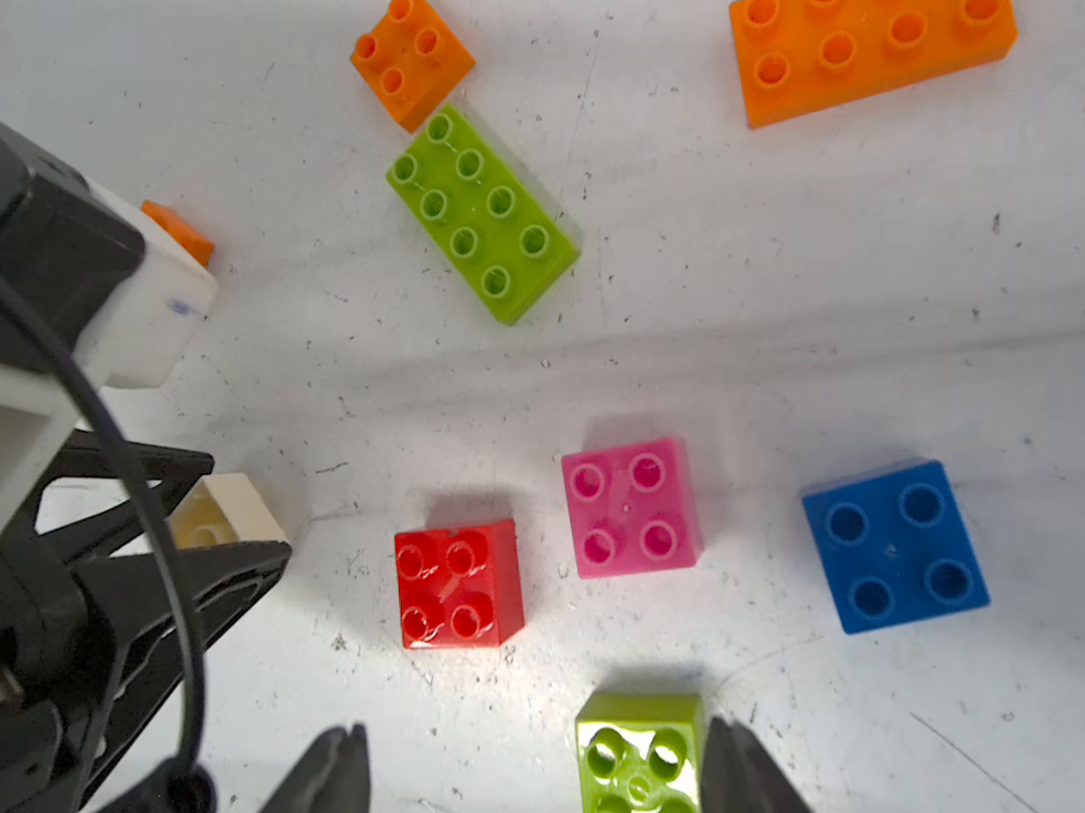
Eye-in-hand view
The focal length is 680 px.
Question: Cutting a strip off one side of this photo to lose the lime square but keep the red brick seen at <457, 580>, which side should I cut, left or right?
Answer: right

Question: If a cursor moved straight across the picture from left to right, would it pass the red brick seen at <457, 580> before the lime square?
Answer: yes

